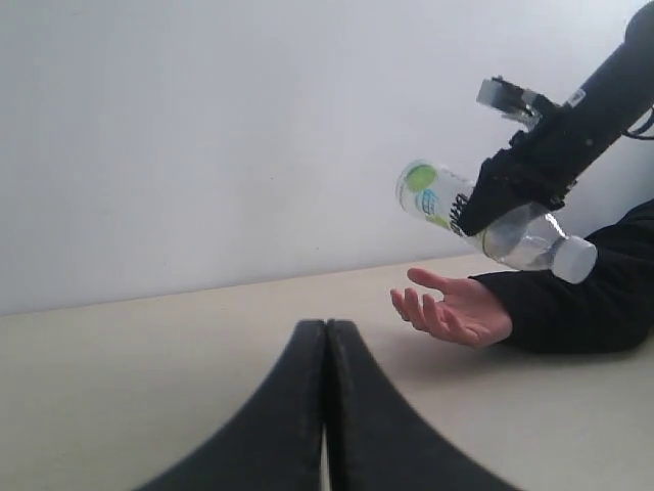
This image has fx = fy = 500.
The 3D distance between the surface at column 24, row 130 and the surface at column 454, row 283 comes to 52 centimetres.
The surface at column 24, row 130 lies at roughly 58 centimetres from the camera.
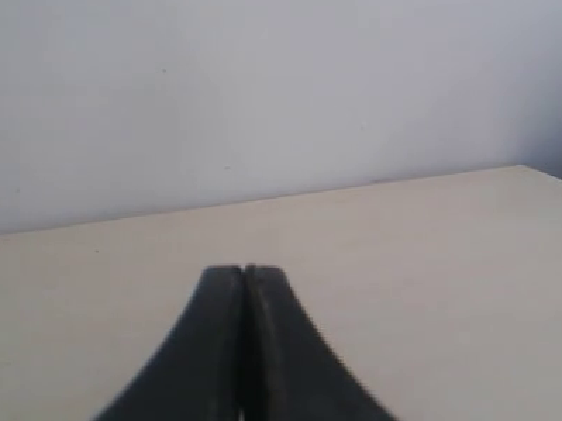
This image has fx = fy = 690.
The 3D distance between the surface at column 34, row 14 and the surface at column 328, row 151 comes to 40 centimetres.
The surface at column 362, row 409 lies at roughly 8 centimetres from the camera.
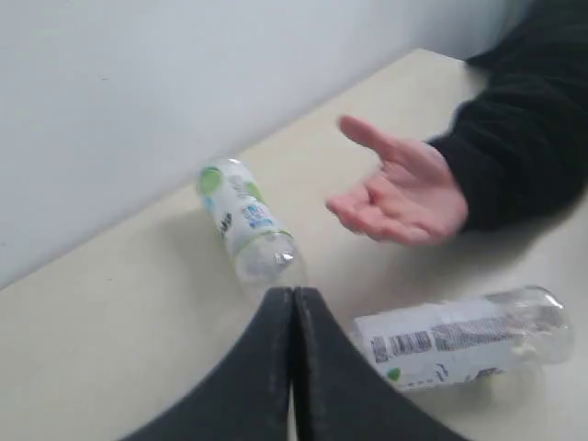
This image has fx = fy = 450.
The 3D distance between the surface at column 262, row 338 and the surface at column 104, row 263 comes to 44 centimetres.
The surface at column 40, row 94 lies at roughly 41 centimetres from the camera.
